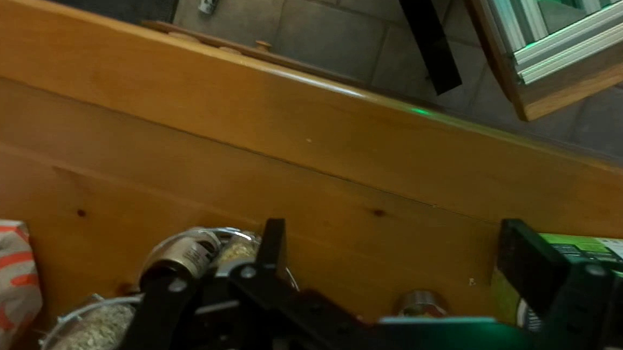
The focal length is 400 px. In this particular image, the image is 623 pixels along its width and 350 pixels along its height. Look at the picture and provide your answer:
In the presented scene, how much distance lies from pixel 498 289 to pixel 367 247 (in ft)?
0.45

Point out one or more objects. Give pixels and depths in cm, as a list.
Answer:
- package (614,250): 35.1 cm

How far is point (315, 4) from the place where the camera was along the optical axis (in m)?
1.21

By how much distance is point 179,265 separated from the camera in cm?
34.4

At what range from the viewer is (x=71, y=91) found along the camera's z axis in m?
0.42

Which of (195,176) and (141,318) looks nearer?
(141,318)

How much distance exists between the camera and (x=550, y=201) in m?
0.38

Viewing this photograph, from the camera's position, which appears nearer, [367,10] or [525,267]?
[525,267]

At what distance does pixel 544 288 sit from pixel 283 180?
31.0cm

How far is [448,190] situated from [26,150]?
460 mm

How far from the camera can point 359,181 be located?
40.4 cm

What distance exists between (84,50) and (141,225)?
19.2 centimetres

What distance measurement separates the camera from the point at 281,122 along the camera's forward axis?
1.312 feet

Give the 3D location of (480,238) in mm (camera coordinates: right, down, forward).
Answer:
(173, 65, 402)

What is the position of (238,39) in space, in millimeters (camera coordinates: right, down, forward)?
(-229, -429, 1266)

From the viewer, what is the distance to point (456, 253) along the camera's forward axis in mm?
410

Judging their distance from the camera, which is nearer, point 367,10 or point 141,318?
point 141,318

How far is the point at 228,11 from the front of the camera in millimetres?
1248
